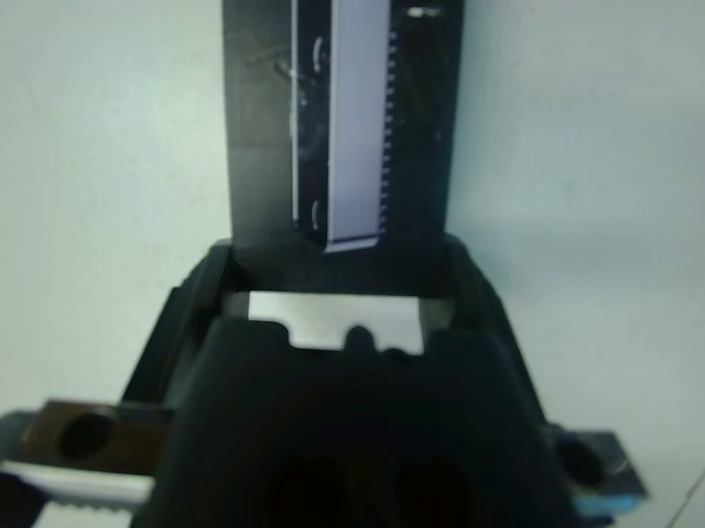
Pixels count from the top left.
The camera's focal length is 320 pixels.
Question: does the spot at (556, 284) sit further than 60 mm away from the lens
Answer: Yes

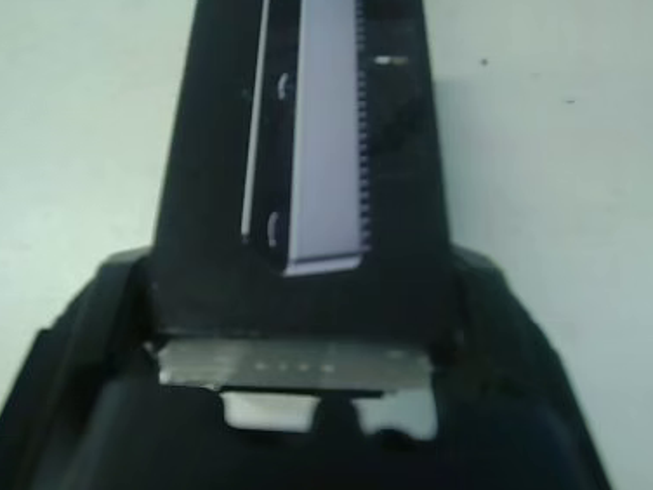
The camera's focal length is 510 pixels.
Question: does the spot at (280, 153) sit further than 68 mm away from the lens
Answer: Yes

